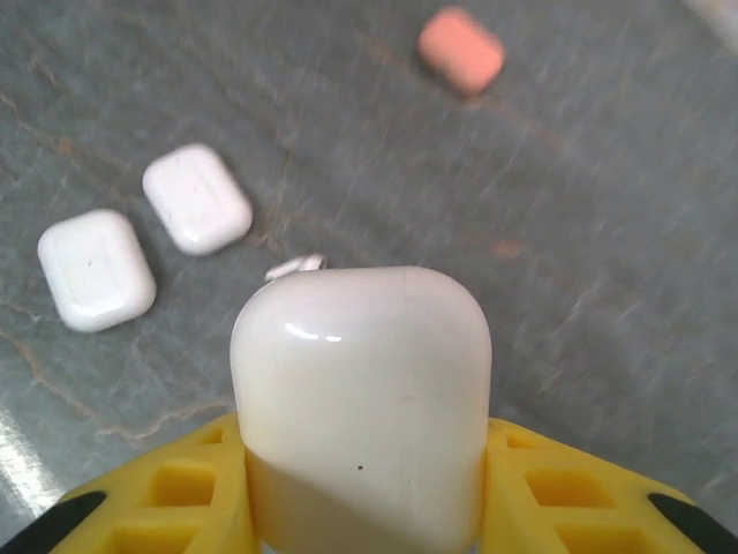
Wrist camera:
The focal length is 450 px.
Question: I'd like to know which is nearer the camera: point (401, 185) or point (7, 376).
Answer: point (7, 376)

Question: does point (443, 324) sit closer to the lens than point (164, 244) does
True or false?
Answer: true

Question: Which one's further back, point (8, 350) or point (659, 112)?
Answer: point (659, 112)

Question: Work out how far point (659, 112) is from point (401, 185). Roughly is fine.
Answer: approx. 24 cm

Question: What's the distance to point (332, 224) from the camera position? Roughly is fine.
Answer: approx. 28 cm

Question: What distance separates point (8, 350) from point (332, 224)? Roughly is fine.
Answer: approx. 18 cm

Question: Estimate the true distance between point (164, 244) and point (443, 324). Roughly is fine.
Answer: approx. 22 cm

